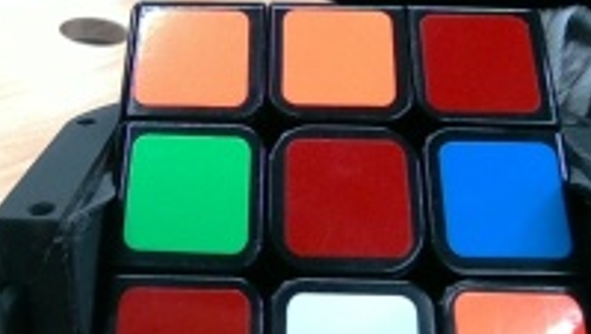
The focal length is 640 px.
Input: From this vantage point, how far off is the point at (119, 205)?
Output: Roughly 8.9 centimetres.
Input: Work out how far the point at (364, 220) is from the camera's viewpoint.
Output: 9.0 centimetres or so.
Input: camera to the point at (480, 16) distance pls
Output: Roughly 10.6 centimetres.
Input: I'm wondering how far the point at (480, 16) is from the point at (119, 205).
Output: It's about 6.5 centimetres.
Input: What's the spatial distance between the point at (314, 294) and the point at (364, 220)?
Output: Roughly 1.3 centimetres.
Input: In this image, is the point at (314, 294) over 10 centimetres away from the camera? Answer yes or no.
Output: no
